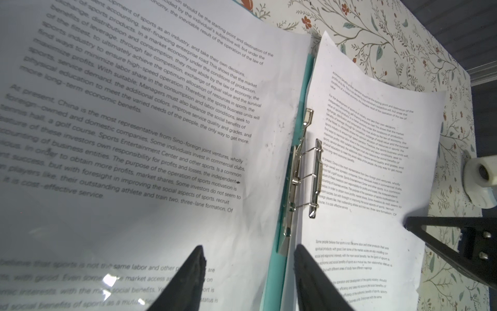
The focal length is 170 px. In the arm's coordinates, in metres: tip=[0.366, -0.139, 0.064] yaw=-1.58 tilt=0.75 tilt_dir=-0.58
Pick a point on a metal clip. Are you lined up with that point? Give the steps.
Metal clip: at (318, 179)
Spot straight below the gripper: (218, 232)
Gap right in the picture ≈ 0.101 m
Gap up in the picture ≈ 0.040 m
Picture right, in the arm's axes = (cos(yaw), sin(yaw)) = (cos(-1.58), sin(-1.58)) = (-0.009, -1.000)
Picture up, in the arm's axes = (-sin(yaw), cos(yaw)) = (1.000, -0.009)
Move = gap right · picture right + gap up · picture up = 0.101 · (-0.009, -1.000) + 0.040 · (1.000, -0.009) = (0.039, -0.101) m
New position = tip + move = (0.366, -0.139) + (0.039, -0.101) = (0.405, -0.240) m
Length of the move = √(0.039² + (-0.101)²) = 0.108 m
Lined up (within 0.02 m)? 0.108 ≥ 0.02, so no
